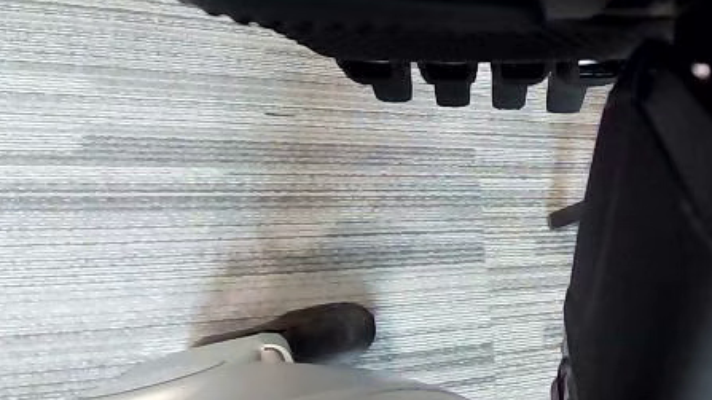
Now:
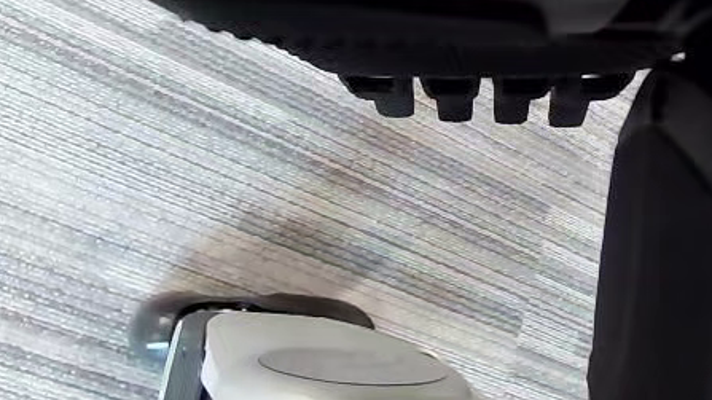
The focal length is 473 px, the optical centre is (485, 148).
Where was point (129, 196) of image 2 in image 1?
[131, 288]
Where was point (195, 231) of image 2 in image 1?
[196, 292]
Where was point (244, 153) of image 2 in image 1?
[205, 217]
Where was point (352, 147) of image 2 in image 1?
[291, 174]
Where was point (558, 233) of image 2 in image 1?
[491, 169]
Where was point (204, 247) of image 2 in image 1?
[209, 300]
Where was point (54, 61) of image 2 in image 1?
[16, 211]
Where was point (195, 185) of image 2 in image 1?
[178, 258]
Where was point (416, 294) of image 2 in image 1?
[393, 264]
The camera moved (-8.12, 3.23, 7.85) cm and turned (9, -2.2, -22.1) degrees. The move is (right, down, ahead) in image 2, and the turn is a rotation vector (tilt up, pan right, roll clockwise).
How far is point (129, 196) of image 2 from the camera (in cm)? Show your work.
In image 1: (131, 288)
Lens distortion: small
Without the rotation = (131, 288) rotated by (-9, 2.2, 22.1) degrees = (106, 220)
Disparity in y = 220 - 196 = 24 px
Pixels from centre = 220 - 148 = 72 px
Depth = (focal length * move down - pixels from centre * move ahead) / disparity = (473 * 3.23 - 72 * 7.85) / 24 = (1527.79 - 565.2) / 24 = 962.59 / 24 = 40.1 cm
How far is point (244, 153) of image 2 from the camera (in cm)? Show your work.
In image 1: (205, 217)
Lens distortion: small
Without the rotation = (205, 217) rotated by (-9, 2.2, 22.1) degrees = (205, 182)
Disparity in x = 205 - 244 = -39 px
Pixels from centre = 205 - 485 = -280 px
Depth = (focal length * move right - pixels from centre * move ahead) / disparity = (473 * (-8.12) - (-280) * 7.85) / (-39) = (-3840.76 - (-2198)) / (-39) = -1642.76 / (-39) = 42.1 cm
